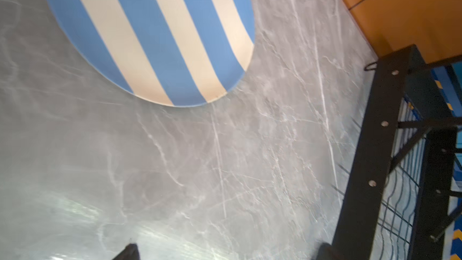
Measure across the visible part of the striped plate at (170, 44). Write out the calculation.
True size ≈ 18.0 cm
Edges: (77, 49), (253, 49)
Size in pixels = 253 - 77 = 176 px
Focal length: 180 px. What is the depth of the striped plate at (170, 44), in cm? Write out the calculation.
Distance = focal length · true size / size in pixels = 180 · 18.0 / 176 = 18.4 cm
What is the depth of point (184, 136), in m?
0.200
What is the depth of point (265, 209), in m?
0.249
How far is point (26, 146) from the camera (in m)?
0.144
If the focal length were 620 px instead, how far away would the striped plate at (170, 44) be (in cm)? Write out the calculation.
Distance = focal length · true size / size in pixels = 620 · 18.0 / 176 = 63.4 cm
